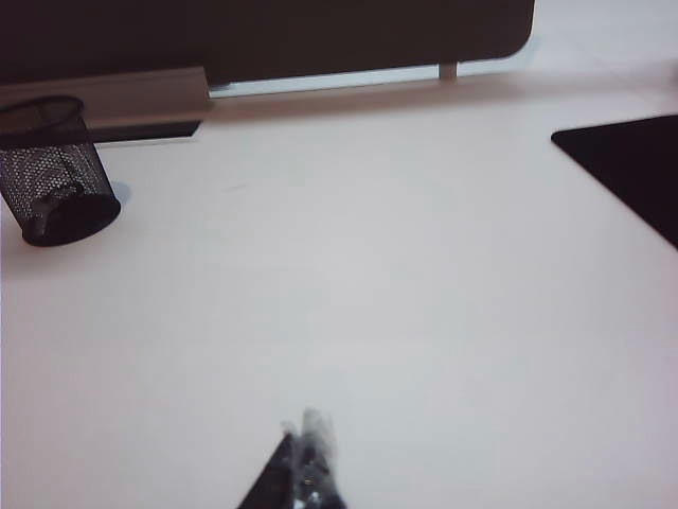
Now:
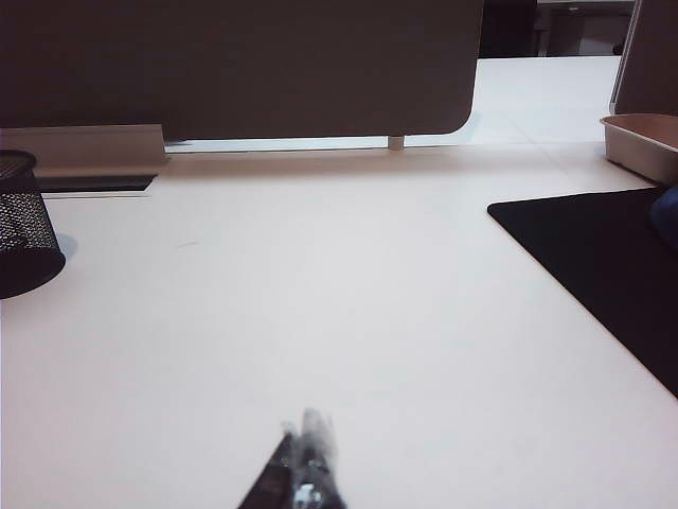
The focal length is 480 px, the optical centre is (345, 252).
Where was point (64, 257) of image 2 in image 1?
[119, 203]
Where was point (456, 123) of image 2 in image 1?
[513, 47]
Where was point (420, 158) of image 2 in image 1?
[474, 87]
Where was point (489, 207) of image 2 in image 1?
[553, 135]
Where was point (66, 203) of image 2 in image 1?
[118, 151]
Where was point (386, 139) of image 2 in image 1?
[437, 68]
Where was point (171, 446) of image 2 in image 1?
[231, 381]
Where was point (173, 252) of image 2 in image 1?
[223, 196]
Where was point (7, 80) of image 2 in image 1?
[52, 30]
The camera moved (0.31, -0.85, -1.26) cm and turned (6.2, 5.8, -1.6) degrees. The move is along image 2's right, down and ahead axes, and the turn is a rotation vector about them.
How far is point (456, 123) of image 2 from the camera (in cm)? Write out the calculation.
Same point in image 1: (513, 47)
Lens distortion: small
With the camera's turn undone = (513, 47) rotated by (-6.2, -5.8, 1.6) degrees = (459, 115)
Parallax in y = 115 - 123 = -8 px, too small to triangulate
Depth by eye ≈ 67.9 cm
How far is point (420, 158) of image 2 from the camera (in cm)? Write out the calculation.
Same point in image 1: (474, 87)
Lens distortion: small
With the camera's turn undone = (474, 87) rotated by (-6.2, -5.8, 1.6) degrees = (424, 149)
Parallax in y = 149 - 158 = -9 px, too small to triangulate
Depth by eye ≈ 66.8 cm
